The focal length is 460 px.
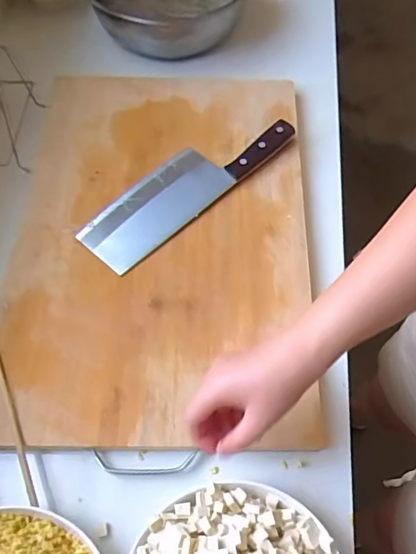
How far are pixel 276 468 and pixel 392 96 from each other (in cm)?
174.0

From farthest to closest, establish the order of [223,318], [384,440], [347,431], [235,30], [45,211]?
[235,30], [384,440], [45,211], [223,318], [347,431]

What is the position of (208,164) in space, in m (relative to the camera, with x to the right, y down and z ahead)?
(0.001, -0.147, 0.653)

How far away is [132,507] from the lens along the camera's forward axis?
44.2cm

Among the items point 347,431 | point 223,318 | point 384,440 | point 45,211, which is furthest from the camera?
point 384,440

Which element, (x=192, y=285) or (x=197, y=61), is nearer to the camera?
(x=192, y=285)

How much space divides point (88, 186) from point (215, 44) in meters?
0.326

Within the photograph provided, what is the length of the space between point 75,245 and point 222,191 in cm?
19.9

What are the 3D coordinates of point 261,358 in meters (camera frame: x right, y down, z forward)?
(0.043, 0.066, 0.363)

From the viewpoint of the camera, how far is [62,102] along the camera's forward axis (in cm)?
71.1

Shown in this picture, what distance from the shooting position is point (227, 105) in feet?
2.290

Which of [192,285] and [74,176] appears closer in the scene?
[192,285]

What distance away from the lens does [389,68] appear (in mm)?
1853

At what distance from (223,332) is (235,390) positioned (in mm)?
167

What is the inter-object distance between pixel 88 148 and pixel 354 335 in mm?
475

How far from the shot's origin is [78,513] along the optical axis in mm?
445

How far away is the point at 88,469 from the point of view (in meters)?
0.470

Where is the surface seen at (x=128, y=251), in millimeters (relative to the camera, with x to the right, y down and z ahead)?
(-98, -27, 590)

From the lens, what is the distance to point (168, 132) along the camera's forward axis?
0.688 meters

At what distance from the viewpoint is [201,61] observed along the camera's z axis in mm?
797

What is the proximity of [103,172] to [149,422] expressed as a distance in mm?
353

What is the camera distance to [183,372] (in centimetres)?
49.7

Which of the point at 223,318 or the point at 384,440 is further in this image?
the point at 384,440
